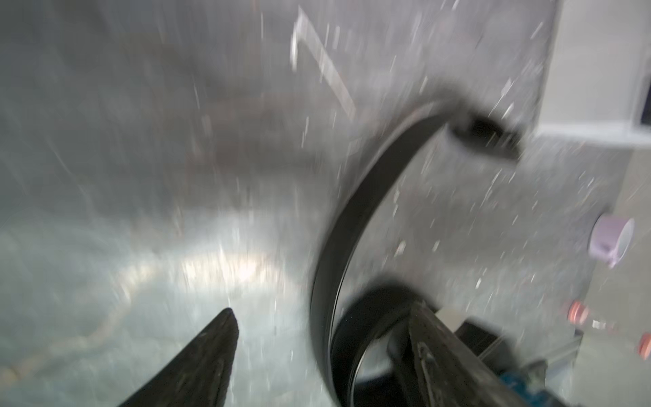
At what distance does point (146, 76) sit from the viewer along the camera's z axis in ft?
0.401

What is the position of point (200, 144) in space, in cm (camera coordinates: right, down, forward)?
(-7.5, -2.9, 13.8)

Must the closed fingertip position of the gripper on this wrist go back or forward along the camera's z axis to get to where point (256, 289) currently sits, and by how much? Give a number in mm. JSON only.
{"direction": "forward", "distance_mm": 71}

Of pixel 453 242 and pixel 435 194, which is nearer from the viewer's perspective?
pixel 435 194

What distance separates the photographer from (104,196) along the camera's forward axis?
0.402 feet

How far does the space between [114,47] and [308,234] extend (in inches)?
5.89

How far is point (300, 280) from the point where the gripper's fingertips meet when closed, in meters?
0.089

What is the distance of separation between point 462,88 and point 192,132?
0.797 feet

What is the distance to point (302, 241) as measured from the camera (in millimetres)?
177

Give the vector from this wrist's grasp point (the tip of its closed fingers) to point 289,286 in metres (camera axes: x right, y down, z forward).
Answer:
(-0.028, 0.015, 0.082)

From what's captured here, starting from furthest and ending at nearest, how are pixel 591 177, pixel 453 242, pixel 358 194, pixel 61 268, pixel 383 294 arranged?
pixel 591 177
pixel 453 242
pixel 383 294
pixel 358 194
pixel 61 268

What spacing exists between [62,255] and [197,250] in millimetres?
62

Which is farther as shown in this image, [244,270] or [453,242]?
[453,242]

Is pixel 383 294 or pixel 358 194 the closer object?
pixel 358 194

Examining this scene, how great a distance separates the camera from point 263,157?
0.155 metres

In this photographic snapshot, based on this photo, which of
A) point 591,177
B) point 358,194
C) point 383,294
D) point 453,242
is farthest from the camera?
point 591,177

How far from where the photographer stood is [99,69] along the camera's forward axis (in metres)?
0.114

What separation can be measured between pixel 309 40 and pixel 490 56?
206mm

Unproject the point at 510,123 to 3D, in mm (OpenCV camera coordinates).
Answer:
(222, -81, 272)

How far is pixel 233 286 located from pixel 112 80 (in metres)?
0.130

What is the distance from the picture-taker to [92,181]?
0.120m

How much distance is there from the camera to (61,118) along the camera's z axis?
0.111 m

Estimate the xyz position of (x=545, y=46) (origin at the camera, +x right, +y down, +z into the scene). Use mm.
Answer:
(273, -173, 281)

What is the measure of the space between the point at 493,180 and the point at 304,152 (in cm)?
24.4

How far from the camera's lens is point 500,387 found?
60 millimetres

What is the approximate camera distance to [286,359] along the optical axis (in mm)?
186

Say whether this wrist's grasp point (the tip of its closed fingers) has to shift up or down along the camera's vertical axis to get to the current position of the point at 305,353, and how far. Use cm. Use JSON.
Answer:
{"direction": "down", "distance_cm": 7.4}
